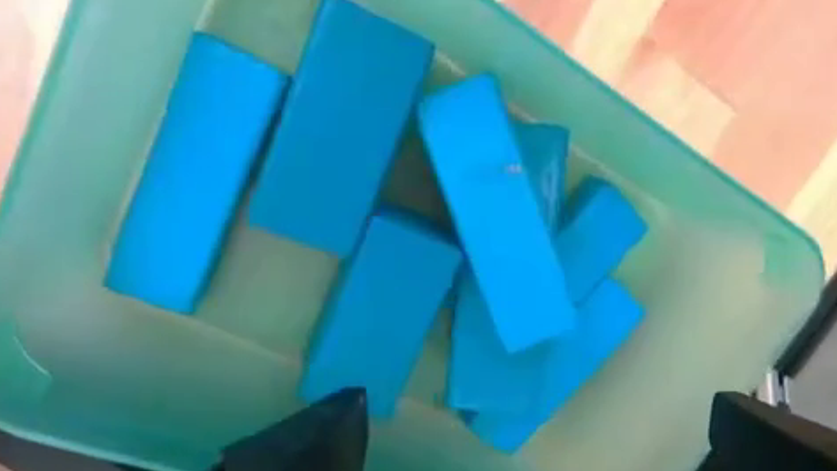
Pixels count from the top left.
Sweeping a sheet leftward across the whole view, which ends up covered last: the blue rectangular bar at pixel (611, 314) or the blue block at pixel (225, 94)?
the blue block
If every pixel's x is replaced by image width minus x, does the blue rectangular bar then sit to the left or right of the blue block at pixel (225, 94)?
left
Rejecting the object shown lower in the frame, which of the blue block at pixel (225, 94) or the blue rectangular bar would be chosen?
the blue block
